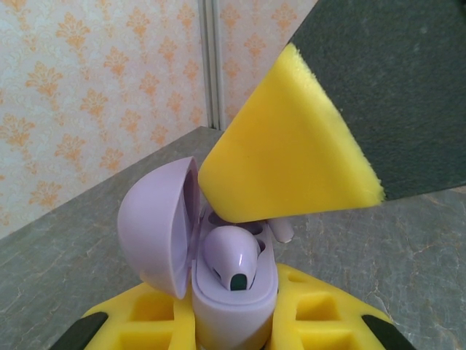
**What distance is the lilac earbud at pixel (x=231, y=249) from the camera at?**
65 millimetres

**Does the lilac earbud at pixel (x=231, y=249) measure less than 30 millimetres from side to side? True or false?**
true

